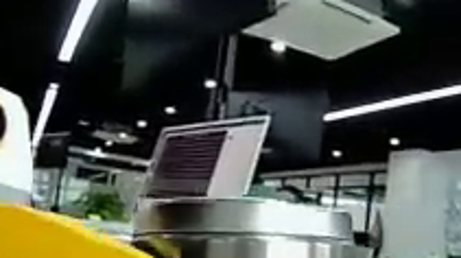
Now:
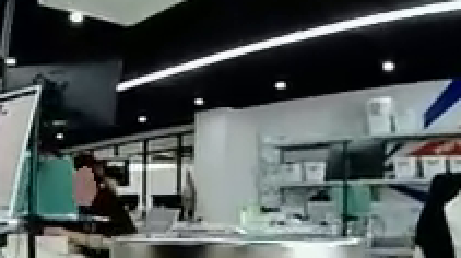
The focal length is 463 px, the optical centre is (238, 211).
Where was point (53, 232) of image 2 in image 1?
hidden
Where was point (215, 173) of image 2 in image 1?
[404, 215]
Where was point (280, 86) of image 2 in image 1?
out of view
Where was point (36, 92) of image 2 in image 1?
[264, 122]
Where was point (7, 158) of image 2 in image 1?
[231, 181]
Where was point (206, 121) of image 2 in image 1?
[400, 161]
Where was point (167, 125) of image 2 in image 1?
[360, 162]
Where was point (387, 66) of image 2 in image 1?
out of view
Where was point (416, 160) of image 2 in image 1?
out of view
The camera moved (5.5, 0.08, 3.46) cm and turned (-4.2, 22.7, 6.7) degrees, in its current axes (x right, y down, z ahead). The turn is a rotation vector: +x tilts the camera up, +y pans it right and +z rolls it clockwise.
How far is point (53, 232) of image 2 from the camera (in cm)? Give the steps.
In image 1: hidden, so can't triangulate
Depth by eye ≈ 221.2 cm
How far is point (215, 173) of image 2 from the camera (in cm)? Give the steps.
In image 1: (404, 215)
Lens distortion: too large to triangulate
Depth by eye ≈ 578.9 cm
